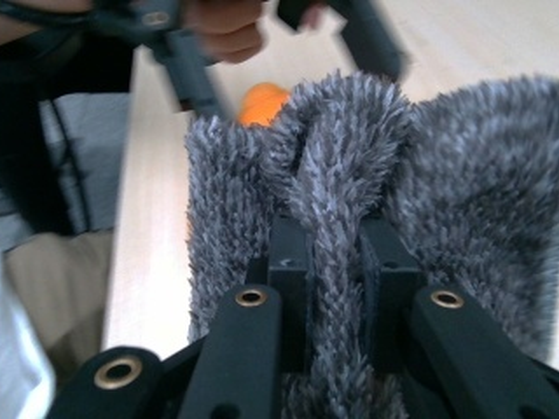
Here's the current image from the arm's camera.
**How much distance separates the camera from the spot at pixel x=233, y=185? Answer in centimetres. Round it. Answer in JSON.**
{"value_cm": 9}

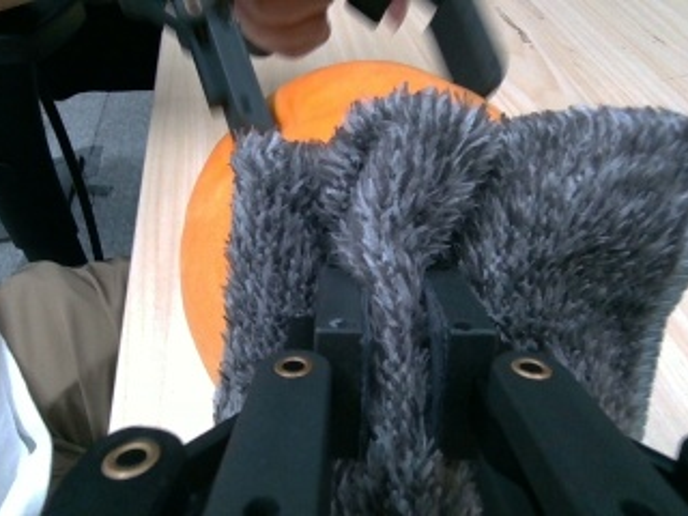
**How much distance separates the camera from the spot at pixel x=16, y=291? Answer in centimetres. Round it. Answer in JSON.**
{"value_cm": 31}

